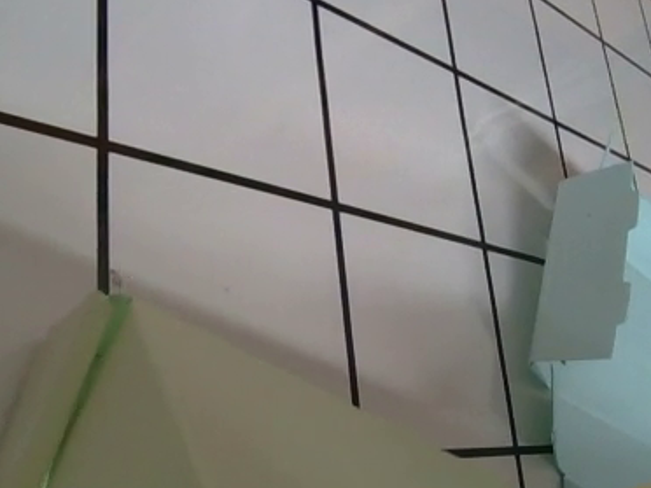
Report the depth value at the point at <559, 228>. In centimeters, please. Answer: 34.5 centimeters from the camera.
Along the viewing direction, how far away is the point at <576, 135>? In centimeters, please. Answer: 46.1 centimeters.
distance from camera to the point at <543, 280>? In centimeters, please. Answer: I'd estimate 33.9 centimeters.
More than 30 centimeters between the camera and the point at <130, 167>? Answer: no
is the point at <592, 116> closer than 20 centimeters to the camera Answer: no
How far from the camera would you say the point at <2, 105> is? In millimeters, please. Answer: Around 201 millimeters.
